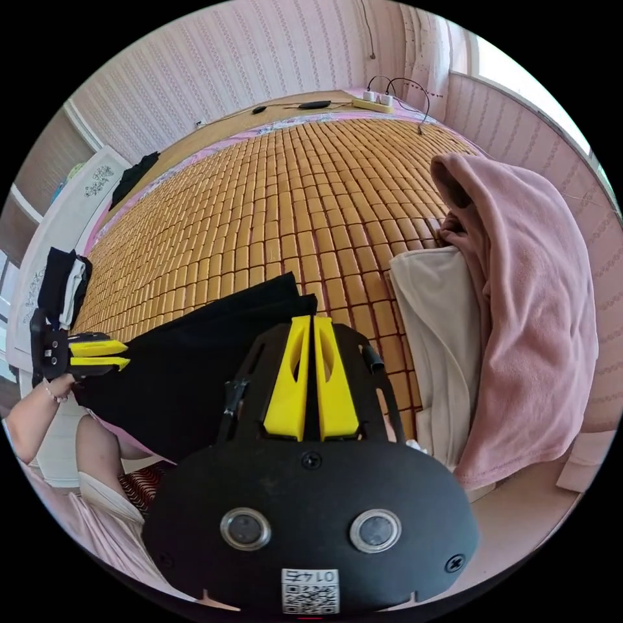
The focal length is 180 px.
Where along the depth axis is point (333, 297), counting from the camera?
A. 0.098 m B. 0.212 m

B

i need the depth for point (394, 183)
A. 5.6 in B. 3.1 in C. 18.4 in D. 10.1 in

D

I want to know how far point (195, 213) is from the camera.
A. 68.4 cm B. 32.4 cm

B

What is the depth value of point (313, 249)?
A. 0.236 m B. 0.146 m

A

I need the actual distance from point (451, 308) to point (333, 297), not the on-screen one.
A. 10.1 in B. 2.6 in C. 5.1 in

C

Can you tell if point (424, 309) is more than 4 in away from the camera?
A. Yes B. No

A

